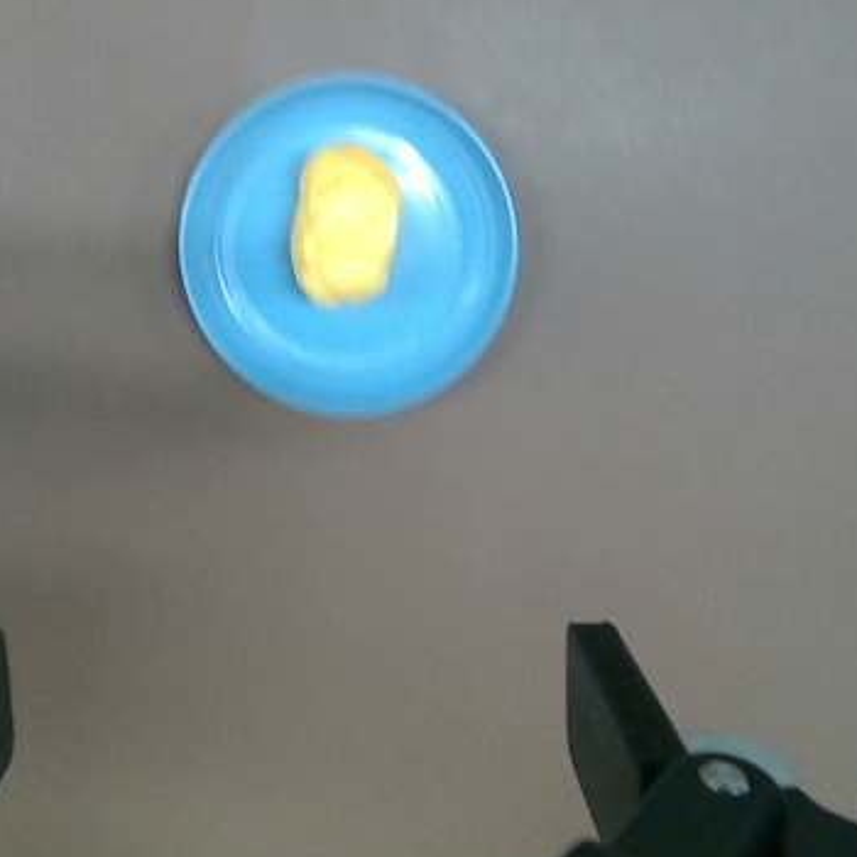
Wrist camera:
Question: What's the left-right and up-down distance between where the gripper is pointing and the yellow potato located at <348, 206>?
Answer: 0.013 m to the right and 0.068 m up in the gripper frame.

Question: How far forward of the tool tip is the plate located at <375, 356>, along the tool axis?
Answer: Looks like 0.406 m.

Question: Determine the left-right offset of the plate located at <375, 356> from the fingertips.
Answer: 0.029 m to the right or so.

